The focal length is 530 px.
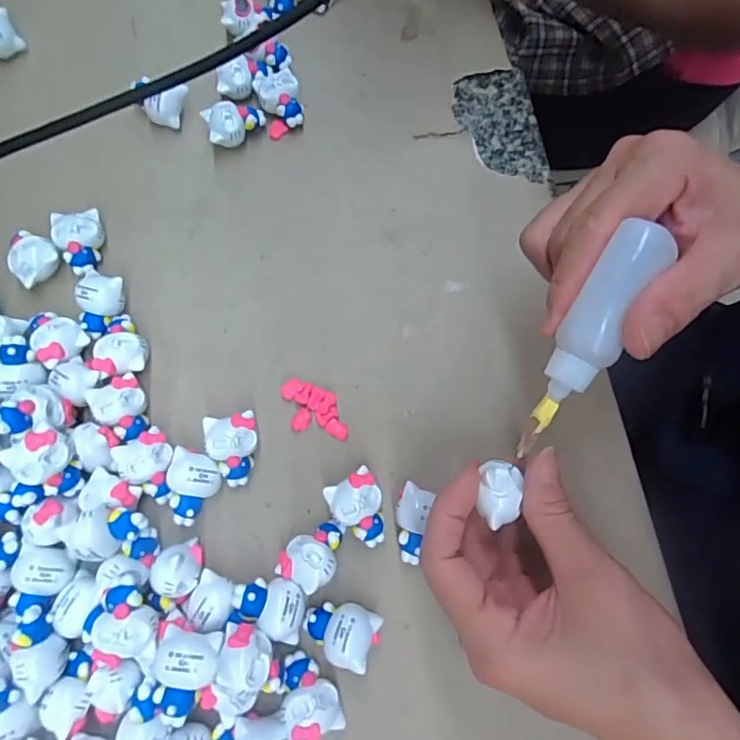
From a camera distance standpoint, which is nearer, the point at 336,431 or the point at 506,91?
the point at 336,431

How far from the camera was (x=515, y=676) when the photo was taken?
7.41 inches

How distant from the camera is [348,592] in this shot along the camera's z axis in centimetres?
25.5

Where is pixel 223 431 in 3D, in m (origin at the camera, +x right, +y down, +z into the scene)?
(-0.071, 0.030, 0.257)

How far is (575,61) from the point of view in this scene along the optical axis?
43.8 cm

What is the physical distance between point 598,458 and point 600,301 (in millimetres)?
122

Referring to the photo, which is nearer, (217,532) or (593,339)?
(593,339)

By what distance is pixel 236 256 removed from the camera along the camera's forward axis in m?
0.305

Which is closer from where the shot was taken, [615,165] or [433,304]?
[615,165]

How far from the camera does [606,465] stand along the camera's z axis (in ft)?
0.913

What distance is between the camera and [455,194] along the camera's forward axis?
313 millimetres

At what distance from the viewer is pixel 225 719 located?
0.232 m

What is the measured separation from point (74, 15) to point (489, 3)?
28.1 centimetres

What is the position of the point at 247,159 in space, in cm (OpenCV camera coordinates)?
(-7.5, -12.8, 32.1)

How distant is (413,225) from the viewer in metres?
0.308

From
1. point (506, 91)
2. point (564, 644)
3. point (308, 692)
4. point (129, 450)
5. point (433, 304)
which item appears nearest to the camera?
point (564, 644)

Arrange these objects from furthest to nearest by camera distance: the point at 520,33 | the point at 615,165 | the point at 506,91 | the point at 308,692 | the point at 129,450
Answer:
1. the point at 520,33
2. the point at 506,91
3. the point at 129,450
4. the point at 308,692
5. the point at 615,165

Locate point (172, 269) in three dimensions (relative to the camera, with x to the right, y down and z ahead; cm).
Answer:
(-11.3, -5.8, 30.3)

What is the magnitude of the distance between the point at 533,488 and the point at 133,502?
0.609 feet

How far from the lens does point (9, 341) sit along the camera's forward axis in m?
0.264

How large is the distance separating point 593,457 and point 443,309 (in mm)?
113

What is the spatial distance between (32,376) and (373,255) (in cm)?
19.0

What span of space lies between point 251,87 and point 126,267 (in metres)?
0.134
